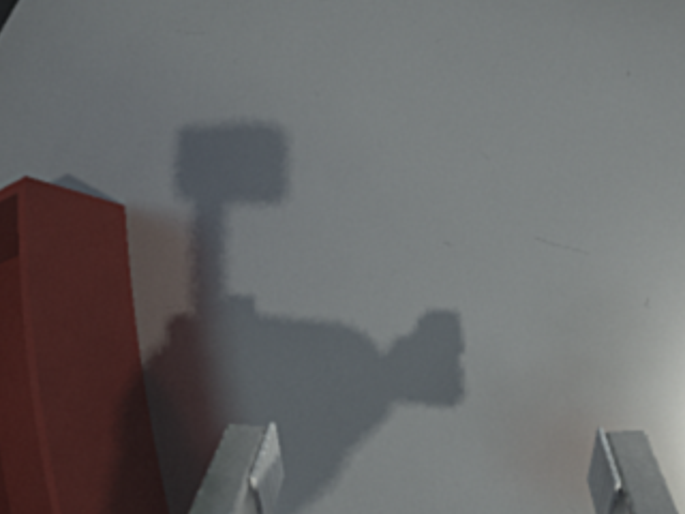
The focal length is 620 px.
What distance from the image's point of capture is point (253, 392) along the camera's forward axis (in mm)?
262

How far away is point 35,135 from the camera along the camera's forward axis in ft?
1.13

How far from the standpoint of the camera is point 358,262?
250mm

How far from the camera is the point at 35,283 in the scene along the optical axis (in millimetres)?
238

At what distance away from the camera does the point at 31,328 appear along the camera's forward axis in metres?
0.23

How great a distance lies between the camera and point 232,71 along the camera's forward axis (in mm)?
289

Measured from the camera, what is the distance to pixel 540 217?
0.22 m

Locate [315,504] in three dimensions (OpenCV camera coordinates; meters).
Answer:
(-0.013, 0.103, 0.245)

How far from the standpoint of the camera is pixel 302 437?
251 mm

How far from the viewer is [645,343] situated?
202mm
